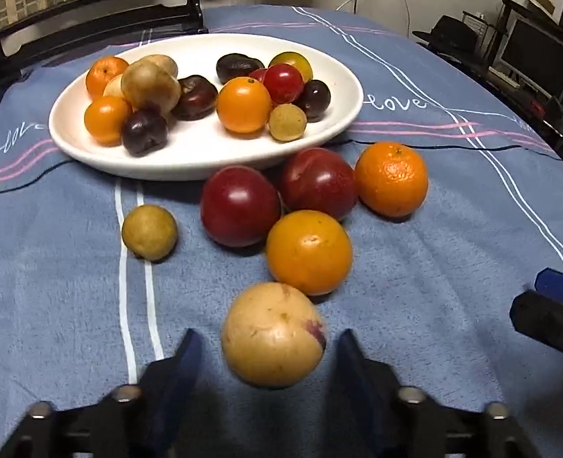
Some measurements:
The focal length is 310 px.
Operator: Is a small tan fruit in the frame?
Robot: yes
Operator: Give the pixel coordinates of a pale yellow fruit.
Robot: [273, 334]
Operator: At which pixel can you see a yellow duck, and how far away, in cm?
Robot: I can't answer that: there isn't a yellow duck in the photo.
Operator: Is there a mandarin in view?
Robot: yes
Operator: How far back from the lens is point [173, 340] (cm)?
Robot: ~11.9 cm
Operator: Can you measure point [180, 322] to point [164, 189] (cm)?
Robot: ~8.1 cm
